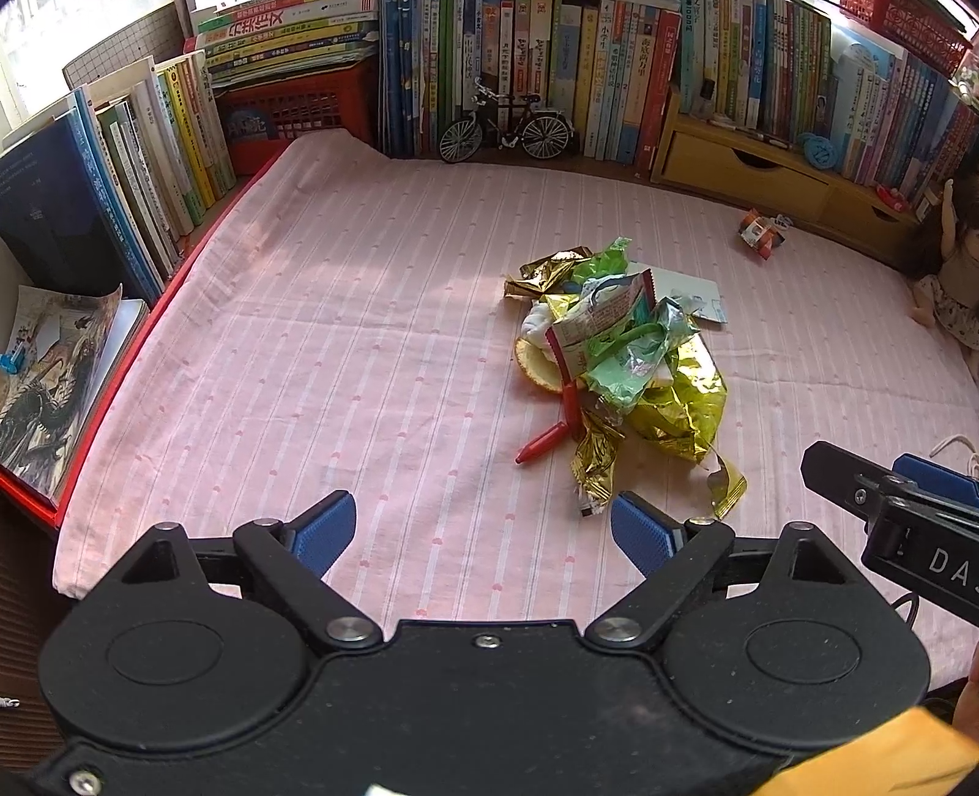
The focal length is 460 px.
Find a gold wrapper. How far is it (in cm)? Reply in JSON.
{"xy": [593, 463], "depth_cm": 29.7}
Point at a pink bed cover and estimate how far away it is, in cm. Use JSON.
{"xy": [335, 343], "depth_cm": 38.0}
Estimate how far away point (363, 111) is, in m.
0.496
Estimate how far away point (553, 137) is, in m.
0.535
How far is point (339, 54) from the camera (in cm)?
41.5
